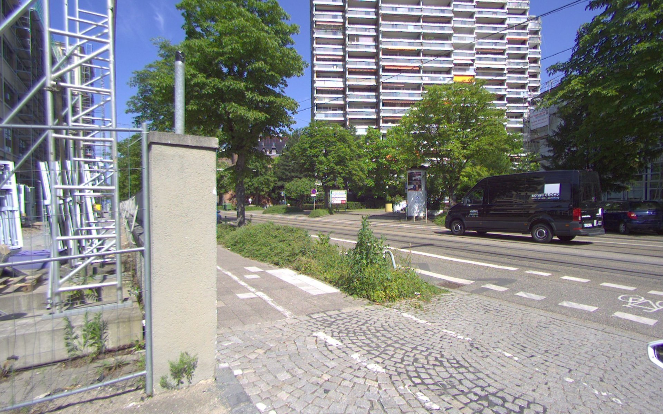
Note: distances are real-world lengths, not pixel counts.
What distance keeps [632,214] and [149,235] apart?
1879 centimetres

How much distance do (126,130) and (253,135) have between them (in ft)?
38.3

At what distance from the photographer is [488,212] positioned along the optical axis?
14001 mm

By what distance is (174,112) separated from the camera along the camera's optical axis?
2.82m

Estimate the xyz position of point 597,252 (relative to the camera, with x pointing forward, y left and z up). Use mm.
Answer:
(9660, -7485, -1177)

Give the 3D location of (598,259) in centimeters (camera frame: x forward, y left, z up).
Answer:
(861, -670, -122)

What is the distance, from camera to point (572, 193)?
1147 cm

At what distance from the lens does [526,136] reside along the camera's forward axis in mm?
36055

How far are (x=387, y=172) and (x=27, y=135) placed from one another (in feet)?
137

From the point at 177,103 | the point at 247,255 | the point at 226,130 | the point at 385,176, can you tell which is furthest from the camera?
the point at 385,176

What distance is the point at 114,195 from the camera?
370 centimetres

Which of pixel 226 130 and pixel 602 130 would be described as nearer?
pixel 226 130

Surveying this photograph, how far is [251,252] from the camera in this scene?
32.1 feet

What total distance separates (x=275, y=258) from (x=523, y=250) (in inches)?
294

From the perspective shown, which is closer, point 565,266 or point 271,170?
point 565,266

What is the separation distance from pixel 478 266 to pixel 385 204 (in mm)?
34706

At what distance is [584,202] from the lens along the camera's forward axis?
11.0 metres

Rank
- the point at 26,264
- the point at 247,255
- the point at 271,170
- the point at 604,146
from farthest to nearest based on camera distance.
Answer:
the point at 271,170 → the point at 604,146 → the point at 247,255 → the point at 26,264

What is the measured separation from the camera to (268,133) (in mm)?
14012

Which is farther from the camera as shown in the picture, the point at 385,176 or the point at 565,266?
the point at 385,176

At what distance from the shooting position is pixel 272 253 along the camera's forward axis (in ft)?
29.4

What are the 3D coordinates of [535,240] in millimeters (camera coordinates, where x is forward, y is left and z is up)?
(12614, -7452, -1105)

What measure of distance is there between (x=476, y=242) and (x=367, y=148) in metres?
37.9
